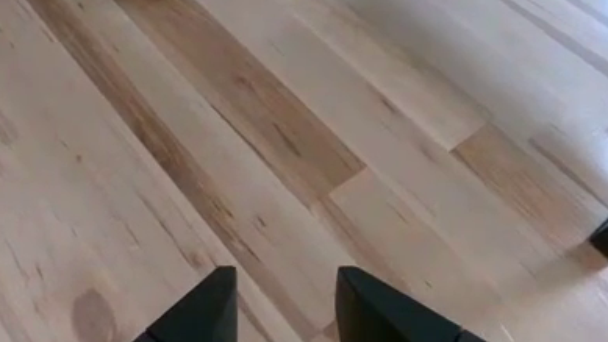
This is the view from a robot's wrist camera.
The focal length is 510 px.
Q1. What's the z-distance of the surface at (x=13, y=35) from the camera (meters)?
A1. around 0.279 meters

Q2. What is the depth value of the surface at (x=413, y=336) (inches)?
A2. around 2.9 inches

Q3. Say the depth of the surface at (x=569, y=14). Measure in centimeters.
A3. around 37.5 centimeters

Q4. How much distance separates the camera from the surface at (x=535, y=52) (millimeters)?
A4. around 346 millimeters

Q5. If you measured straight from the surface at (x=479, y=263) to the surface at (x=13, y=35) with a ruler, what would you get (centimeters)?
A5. around 28.1 centimeters

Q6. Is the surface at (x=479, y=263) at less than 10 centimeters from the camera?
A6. nope

